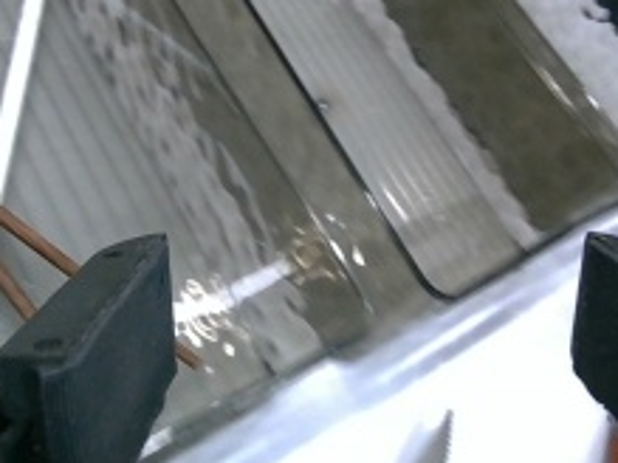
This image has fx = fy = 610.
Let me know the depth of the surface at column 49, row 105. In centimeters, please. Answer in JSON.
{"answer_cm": 27}

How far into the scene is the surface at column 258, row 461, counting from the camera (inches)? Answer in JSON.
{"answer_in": 9}

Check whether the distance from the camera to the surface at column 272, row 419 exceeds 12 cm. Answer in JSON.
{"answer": true}

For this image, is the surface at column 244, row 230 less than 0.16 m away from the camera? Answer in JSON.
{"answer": false}

